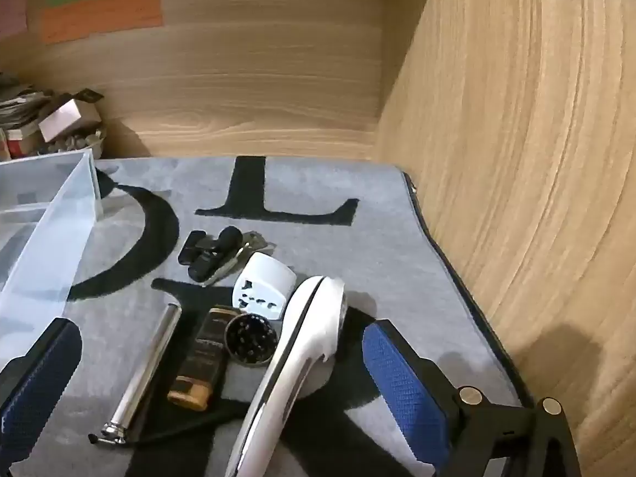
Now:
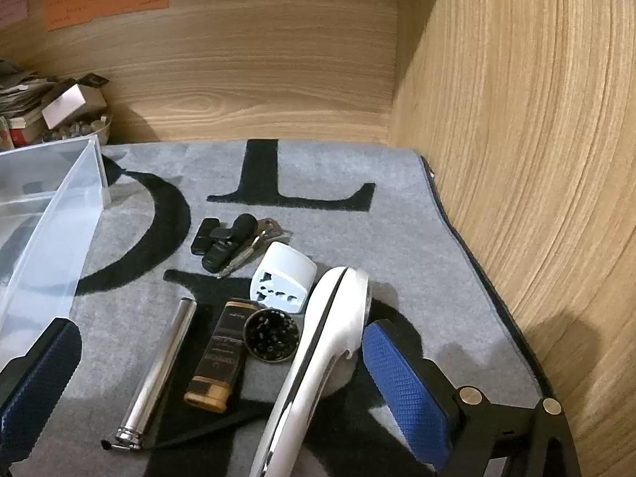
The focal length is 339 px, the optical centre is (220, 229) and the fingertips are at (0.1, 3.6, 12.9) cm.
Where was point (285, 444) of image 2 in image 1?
[260, 441]
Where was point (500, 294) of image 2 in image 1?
[477, 302]
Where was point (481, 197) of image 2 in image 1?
[459, 208]
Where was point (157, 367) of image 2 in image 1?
[142, 368]
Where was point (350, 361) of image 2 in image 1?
[326, 364]
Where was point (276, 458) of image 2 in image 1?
[251, 454]
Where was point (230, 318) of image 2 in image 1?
[212, 323]
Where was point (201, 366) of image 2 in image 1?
[184, 367]
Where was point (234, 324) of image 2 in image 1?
[217, 329]
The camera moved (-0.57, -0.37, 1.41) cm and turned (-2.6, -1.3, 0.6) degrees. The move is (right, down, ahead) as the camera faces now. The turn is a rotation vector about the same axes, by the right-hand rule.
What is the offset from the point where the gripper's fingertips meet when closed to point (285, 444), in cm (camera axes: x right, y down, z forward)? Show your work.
Match in image 1: (260, 441)
Lens distortion: too large to triangulate
Depth ≈ 12.3 cm
Right of the camera ≈ 2.8 cm
Down from the camera ≈ 9.3 cm
Offset = (right, down, depth) - fingertips = (2.8, 9.3, 12.3) - (0.1, 3.6, 12.9) = (2.7, 5.7, -0.6) cm
Between the fingers? no
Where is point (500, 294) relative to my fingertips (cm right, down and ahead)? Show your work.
Match in image 1: (477, 302)
Lens distortion: too large to triangulate
Depth ≈ 18.9 cm
Right of the camera ≈ 21.3 cm
Down from the camera ≈ 5.0 cm
Offset = (right, down, depth) - fingertips = (21.3, 5.0, 18.9) - (0.1, 3.6, 12.9) = (21.2, 1.4, 6.0) cm
Between the fingers? no
